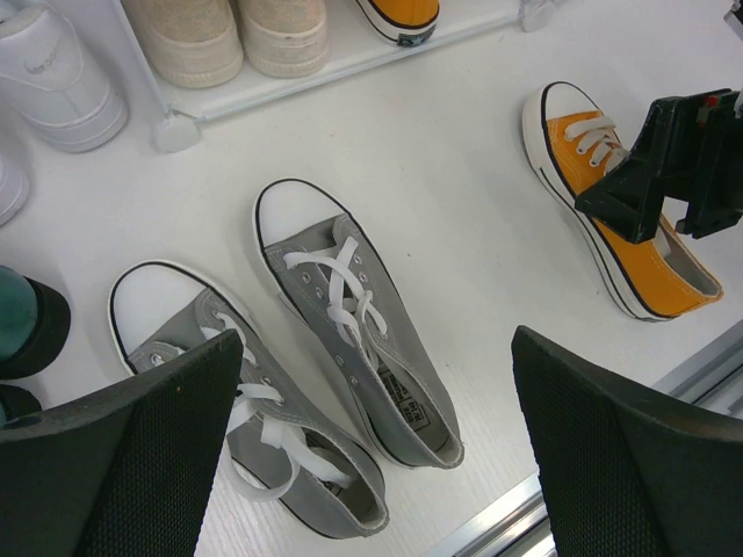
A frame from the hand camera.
the sneaker at (326,272) forward offset from the fingertips along the gripper's axis (millimetres) = 127
left/right shift for the cream fabric shoe at (287,45) (millimetres; count right as positive) = -76
the sneaker at (326,272) side-to-side offset relative to the gripper (millimetres; use signs: + is right) = -34
approach-axis distance from the jaw tips to the cream fabric shoe at (287,45) (millimetres) = 327
